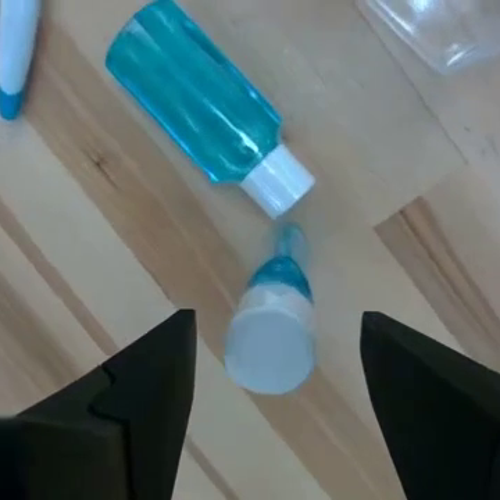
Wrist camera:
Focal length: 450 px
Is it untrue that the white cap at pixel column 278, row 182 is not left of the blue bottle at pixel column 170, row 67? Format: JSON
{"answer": "no"}
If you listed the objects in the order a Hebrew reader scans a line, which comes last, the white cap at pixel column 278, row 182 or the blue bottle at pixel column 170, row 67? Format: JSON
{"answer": "the blue bottle"}
